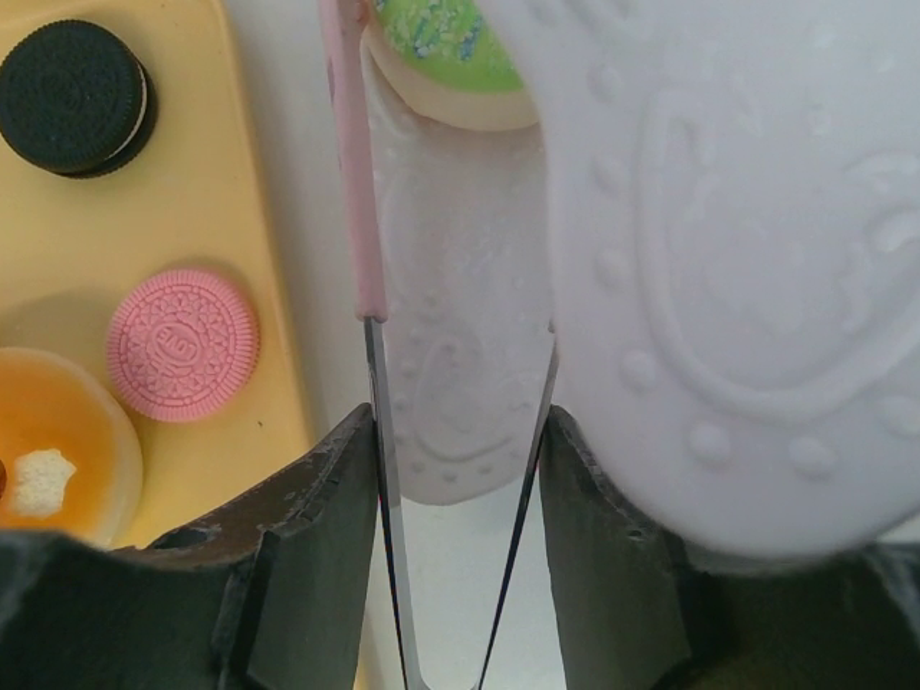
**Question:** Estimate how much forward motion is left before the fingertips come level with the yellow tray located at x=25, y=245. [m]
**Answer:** approx. 0.064 m

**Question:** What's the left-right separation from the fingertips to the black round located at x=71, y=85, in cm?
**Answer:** left: 11.8 cm

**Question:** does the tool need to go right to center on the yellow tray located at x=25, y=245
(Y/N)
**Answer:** N

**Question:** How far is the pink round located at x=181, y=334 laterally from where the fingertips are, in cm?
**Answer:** left: 8.1 cm

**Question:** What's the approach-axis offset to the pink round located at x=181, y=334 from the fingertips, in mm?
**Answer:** approx. 34 mm

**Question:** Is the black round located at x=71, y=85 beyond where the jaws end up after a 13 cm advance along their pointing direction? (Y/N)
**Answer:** N

